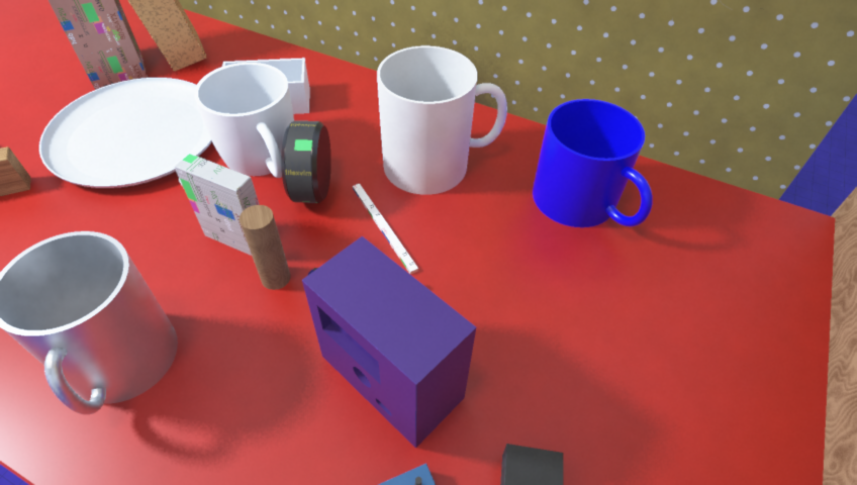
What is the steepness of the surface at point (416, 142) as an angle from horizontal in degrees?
89

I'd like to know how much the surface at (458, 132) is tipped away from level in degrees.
89

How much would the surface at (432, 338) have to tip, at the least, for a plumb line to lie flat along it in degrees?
90

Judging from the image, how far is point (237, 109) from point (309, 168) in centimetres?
17

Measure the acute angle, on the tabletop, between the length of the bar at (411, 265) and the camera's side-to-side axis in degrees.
60

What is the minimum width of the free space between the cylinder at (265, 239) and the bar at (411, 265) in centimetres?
10

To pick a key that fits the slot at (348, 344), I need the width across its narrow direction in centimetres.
4

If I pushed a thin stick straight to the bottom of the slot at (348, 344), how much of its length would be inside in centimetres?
1

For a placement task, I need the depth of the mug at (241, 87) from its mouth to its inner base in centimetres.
9

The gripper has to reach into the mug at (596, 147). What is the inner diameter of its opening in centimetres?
9

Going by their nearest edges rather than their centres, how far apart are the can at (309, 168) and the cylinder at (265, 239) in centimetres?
6

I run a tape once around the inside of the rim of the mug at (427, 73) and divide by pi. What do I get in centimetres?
9

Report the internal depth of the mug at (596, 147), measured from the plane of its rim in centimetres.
9

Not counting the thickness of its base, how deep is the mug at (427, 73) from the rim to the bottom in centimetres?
12

